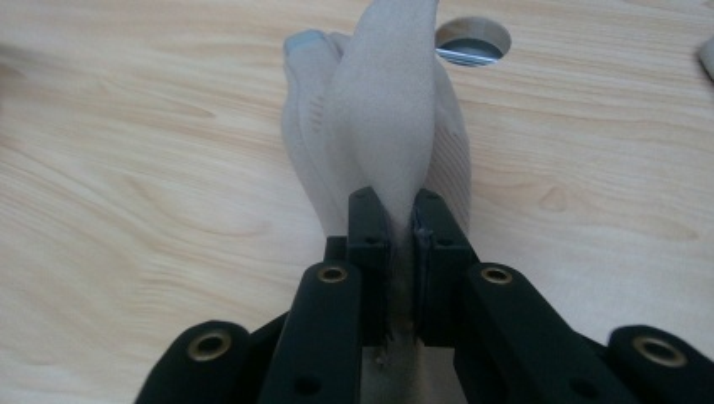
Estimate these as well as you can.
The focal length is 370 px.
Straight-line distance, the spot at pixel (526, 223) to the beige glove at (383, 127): 9.1 centimeters.
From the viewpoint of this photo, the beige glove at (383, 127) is 12.9 centimeters away.
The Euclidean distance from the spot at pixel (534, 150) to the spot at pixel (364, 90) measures 10.4 centimeters.
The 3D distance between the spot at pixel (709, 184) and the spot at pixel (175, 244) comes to 26.3 centimeters.
